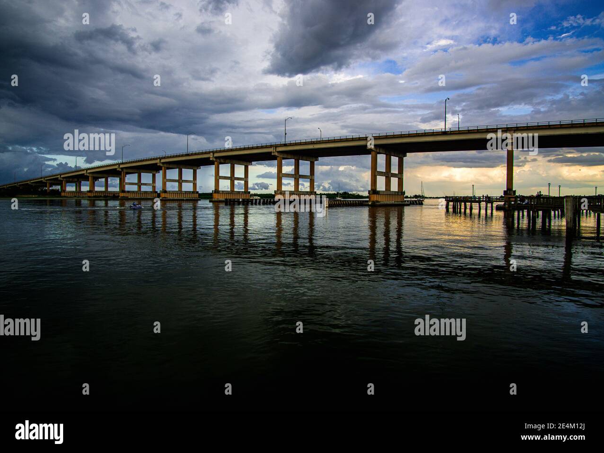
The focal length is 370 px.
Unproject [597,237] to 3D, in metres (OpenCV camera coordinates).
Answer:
(24.86, 0.94, 31.44)

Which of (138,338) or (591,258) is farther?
(591,258)

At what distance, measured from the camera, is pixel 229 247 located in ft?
75.0

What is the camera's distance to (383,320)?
371 inches

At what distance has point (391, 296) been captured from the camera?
1184cm

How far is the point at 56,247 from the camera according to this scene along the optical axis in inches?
859

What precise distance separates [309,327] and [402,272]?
26.2ft

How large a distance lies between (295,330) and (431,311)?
4.04m

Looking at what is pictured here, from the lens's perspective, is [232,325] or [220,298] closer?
[232,325]

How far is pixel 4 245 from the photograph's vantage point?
2250 cm

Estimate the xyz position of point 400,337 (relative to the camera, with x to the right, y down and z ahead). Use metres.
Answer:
(2.20, 2.49, 8.34)

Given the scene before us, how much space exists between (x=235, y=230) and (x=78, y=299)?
2348cm

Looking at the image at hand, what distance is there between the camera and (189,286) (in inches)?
500

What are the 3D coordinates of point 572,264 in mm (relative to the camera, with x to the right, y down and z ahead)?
(13177, 1864, 18178)

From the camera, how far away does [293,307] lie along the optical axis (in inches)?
410

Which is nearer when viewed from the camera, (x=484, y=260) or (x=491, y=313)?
(x=491, y=313)

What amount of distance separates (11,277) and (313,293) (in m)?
11.5

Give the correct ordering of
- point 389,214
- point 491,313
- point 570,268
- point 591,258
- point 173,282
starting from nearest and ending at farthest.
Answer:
point 491,313
point 173,282
point 570,268
point 591,258
point 389,214

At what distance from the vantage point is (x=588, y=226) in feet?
145

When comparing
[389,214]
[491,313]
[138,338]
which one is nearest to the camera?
[138,338]

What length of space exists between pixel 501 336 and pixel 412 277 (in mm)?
6238

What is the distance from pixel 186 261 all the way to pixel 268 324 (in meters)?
9.62

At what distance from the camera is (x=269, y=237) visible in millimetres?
28831
